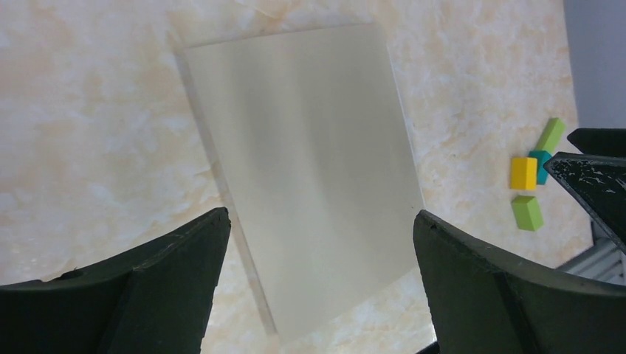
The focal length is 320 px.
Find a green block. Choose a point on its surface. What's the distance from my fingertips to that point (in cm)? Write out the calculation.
Where the fingertips would meet: pixel (318, 218), depth ≈ 14.9 cm
Green block: pixel (527, 210), depth ≈ 49.4 cm
Ahead = object depth - fingertip depth = 49.4 - 14.9 = 34.5 cm
Right of the fingertips ≈ 32.6 cm
Down from the fingertips ≈ 3.3 cm
Straight-line distance = √(ahead² + right² + down²) = √(34.5² + 32.6² + 3.3²) = 47.6 cm
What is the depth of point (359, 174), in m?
0.389
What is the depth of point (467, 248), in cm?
9.7
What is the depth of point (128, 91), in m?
0.288
